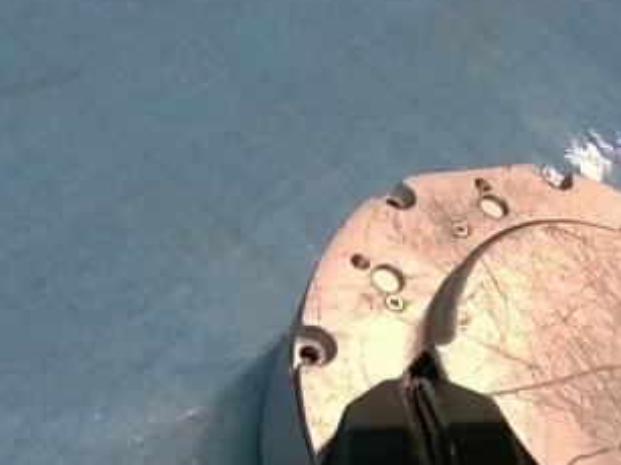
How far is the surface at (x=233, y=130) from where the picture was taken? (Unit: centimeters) 17.2 centimeters
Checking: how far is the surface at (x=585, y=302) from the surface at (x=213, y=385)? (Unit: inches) 2.5 inches
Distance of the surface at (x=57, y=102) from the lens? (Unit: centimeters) 16.2 centimeters
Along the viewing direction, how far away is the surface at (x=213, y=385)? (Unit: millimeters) 137 millimeters
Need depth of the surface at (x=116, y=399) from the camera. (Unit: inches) 5.1 inches
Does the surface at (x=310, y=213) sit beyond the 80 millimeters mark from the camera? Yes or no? yes
